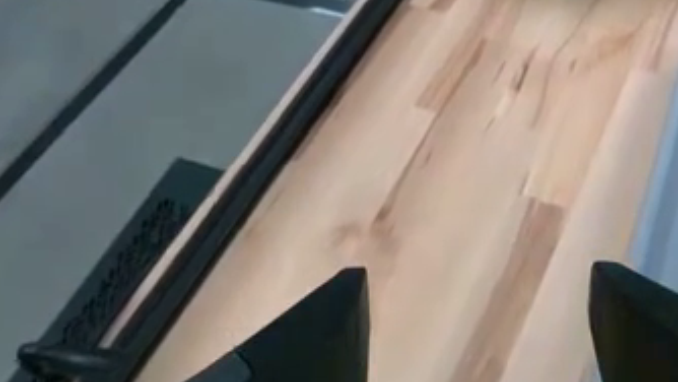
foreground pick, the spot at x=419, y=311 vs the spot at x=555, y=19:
the spot at x=419, y=311
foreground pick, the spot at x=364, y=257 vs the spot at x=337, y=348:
the spot at x=337, y=348
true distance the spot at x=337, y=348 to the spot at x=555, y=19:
55.4 cm
